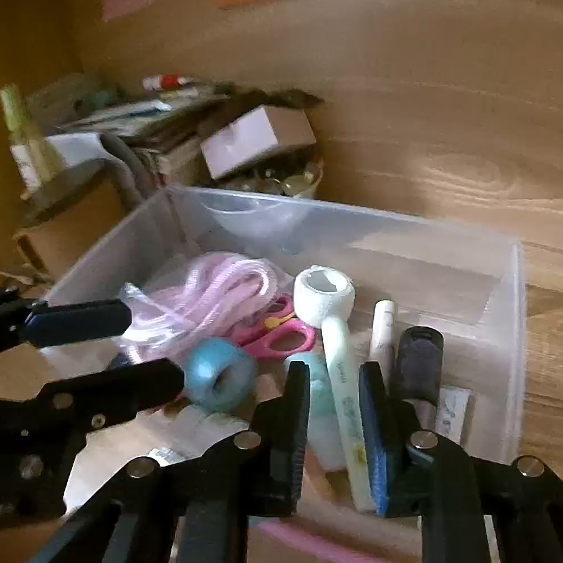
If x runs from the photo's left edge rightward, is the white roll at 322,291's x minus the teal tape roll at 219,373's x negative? No.
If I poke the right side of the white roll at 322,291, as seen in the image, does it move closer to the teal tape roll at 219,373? Yes.
